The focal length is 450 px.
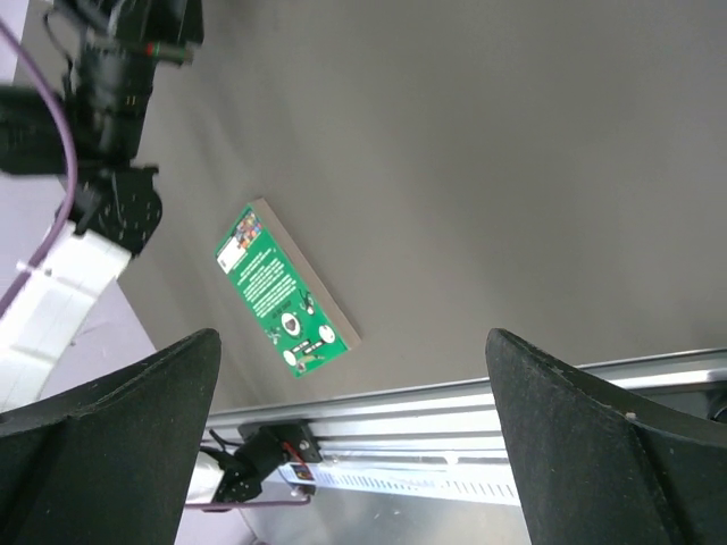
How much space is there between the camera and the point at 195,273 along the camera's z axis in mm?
664

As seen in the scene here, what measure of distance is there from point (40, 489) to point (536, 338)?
1.174 feet

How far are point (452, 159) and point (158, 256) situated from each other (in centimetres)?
54.7

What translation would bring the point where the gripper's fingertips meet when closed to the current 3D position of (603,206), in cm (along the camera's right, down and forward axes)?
(16.6, -6.8, 15.0)

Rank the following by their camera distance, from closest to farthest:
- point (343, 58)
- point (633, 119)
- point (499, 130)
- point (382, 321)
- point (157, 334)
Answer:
point (633, 119) < point (499, 130) < point (343, 58) < point (382, 321) < point (157, 334)

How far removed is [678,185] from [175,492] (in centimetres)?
30.8

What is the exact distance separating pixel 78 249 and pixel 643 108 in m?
0.438

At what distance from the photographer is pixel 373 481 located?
1.934 feet

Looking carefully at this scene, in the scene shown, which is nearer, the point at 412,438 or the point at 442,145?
the point at 442,145

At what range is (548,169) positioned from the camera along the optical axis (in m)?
0.312

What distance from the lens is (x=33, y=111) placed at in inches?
13.05

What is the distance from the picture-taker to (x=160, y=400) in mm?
104

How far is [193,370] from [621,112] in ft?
0.936

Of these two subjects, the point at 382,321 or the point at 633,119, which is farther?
the point at 382,321

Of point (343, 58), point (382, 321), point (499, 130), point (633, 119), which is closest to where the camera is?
point (633, 119)

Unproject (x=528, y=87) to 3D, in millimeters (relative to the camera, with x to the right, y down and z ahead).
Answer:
(112, -127, 298)

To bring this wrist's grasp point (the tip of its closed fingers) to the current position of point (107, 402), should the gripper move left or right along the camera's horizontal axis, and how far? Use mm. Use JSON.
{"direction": "left", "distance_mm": 45}

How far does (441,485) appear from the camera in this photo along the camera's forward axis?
0.507 meters

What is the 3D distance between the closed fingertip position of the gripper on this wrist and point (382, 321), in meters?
0.321

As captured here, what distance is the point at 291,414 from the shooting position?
0.655 meters

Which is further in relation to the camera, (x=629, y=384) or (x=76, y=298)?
(x=76, y=298)

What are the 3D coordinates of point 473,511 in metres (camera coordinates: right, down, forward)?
(0.122, 0.262, 0.492)

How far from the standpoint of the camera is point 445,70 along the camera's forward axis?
1.074 feet

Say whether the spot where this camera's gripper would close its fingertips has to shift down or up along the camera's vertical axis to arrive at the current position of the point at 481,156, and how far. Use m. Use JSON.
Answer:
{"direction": "up", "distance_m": 0.111}

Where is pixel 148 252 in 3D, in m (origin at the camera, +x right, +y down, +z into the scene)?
(-0.356, -0.039, 0.733)

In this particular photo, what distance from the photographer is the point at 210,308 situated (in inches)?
26.75

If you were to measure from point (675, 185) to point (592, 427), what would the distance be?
25.5 cm
